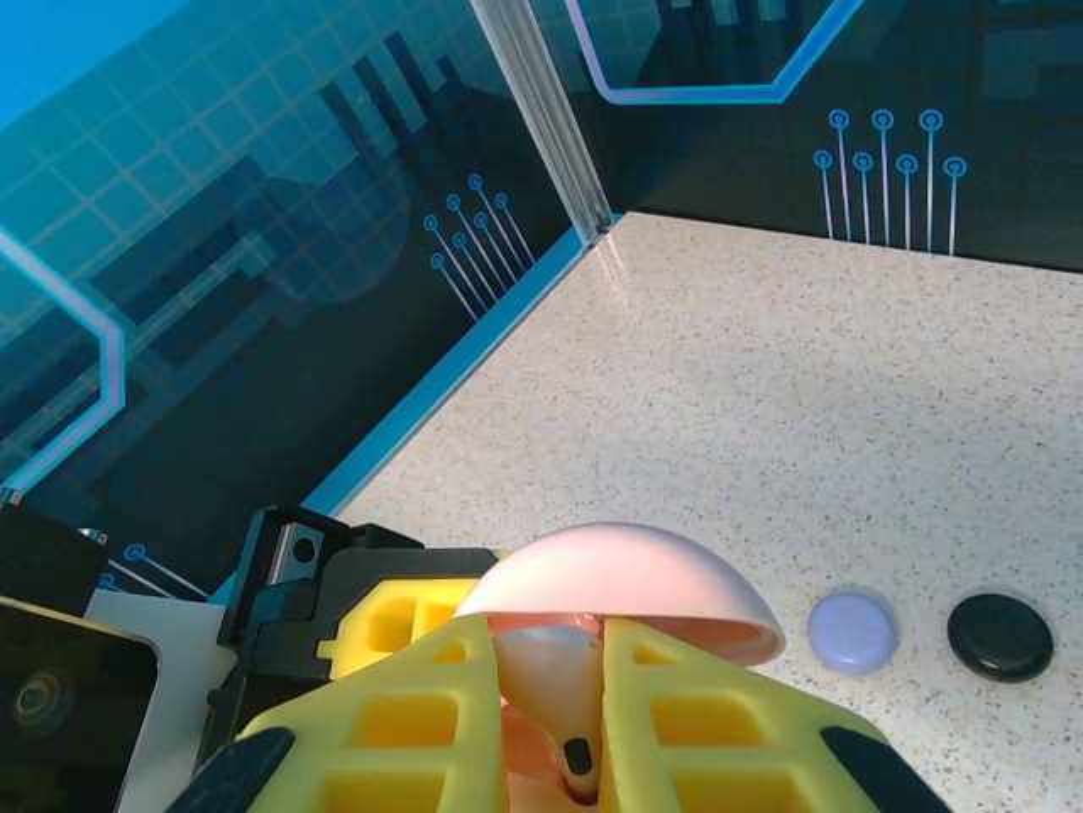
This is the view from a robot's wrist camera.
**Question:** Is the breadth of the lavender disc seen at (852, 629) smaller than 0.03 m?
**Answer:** no

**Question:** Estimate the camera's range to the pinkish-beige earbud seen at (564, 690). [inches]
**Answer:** 3.3 in or so.

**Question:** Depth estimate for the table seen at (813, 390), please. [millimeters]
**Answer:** About 541 mm.

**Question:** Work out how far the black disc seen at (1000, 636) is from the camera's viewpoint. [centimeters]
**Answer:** Roughly 36.3 cm from the viewpoint.

